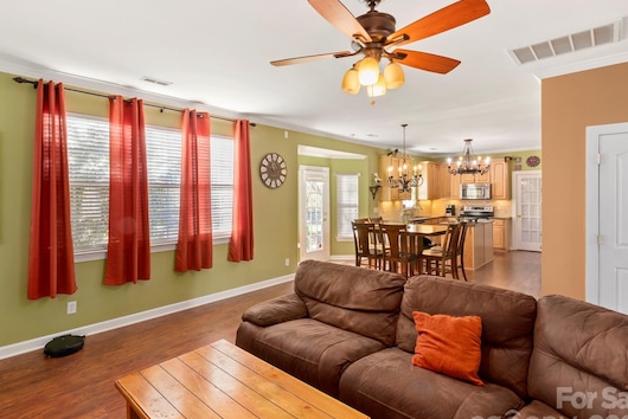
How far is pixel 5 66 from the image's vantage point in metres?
2.83

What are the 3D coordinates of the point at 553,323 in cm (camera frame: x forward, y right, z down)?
(173, 123, 59)

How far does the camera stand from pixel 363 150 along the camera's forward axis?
24.6ft

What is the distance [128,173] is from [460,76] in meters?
3.78

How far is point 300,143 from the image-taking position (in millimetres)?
5853

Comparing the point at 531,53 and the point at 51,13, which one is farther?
the point at 531,53

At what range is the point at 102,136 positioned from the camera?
3.46 m

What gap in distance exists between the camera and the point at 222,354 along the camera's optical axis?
202cm

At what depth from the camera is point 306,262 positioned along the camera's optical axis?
3.08 m

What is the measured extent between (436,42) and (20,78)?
3.77 m

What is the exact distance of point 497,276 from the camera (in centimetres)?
594

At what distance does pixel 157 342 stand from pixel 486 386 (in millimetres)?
2972

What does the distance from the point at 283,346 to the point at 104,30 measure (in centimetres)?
269

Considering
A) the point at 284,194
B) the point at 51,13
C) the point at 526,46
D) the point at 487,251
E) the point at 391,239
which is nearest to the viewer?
the point at 51,13

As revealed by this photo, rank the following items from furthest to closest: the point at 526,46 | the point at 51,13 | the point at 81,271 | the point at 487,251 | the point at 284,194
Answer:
the point at 487,251
the point at 284,194
the point at 81,271
the point at 526,46
the point at 51,13

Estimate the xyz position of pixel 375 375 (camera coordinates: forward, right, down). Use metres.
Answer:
(1.83, 0.34, 0.93)

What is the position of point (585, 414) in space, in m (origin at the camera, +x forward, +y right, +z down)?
(1.48, 1.19, 0.90)

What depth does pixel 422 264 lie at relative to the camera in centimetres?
528

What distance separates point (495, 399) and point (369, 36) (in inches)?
78.8

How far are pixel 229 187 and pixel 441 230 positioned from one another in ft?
10.5

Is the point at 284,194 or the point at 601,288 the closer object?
the point at 601,288

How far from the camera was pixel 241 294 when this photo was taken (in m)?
4.91

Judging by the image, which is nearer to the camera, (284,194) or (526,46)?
(526,46)
